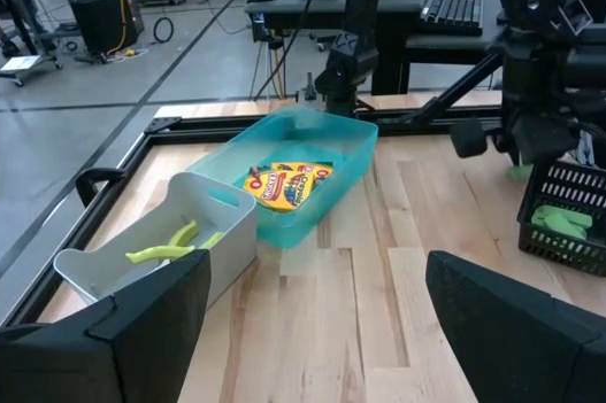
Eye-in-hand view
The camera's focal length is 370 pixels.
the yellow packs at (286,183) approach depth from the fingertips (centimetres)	42
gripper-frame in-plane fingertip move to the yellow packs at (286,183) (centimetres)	1 left, then 11 down
